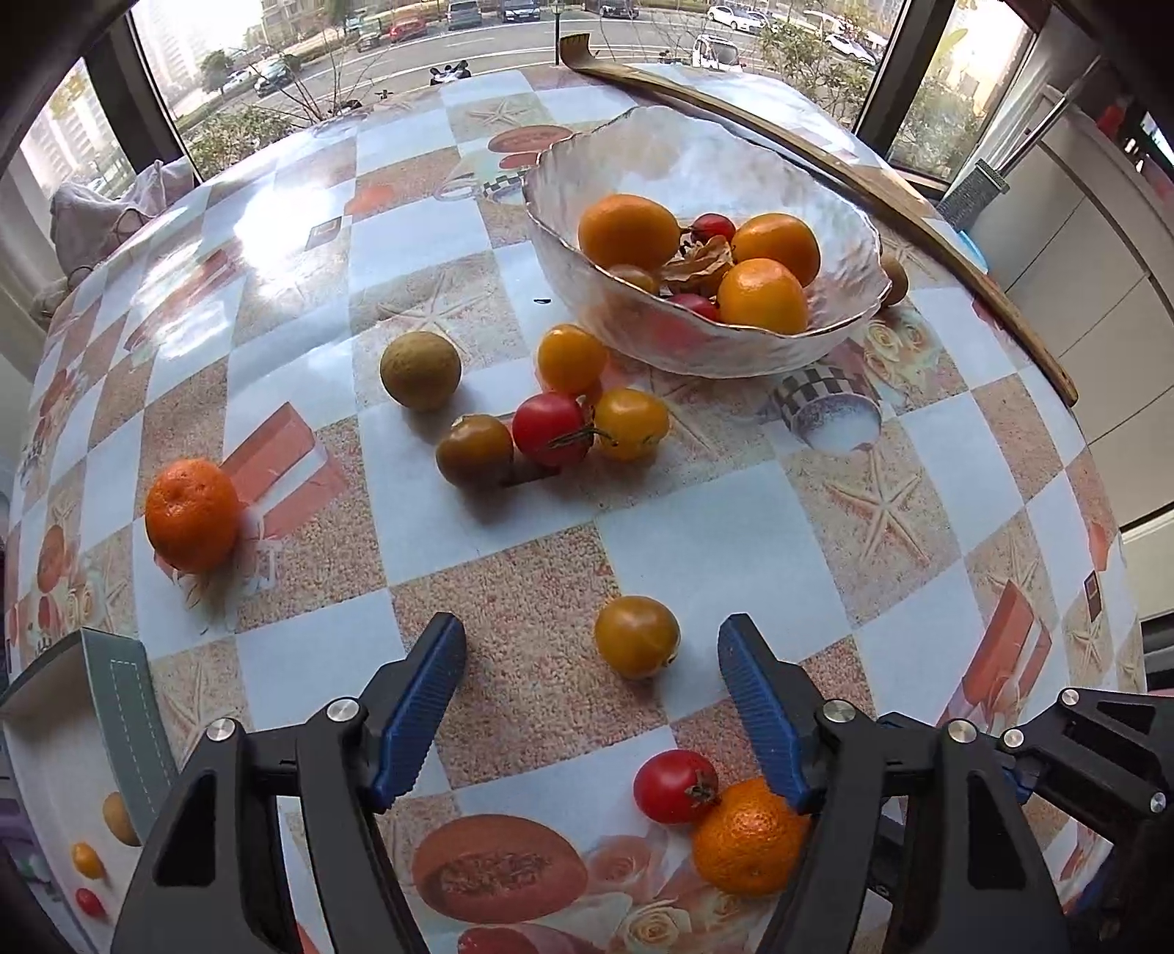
With scissors working down from the picture's top, which of the yellow tomato near x=629, y=419 or the red tomato near x=674, y=789 do they reach first?
The yellow tomato
With y pointing up, when moving the mouse from the red tomato near x=674, y=789 to the yellow tomato near x=629, y=419, is the vertical offset negative or positive?
Positive
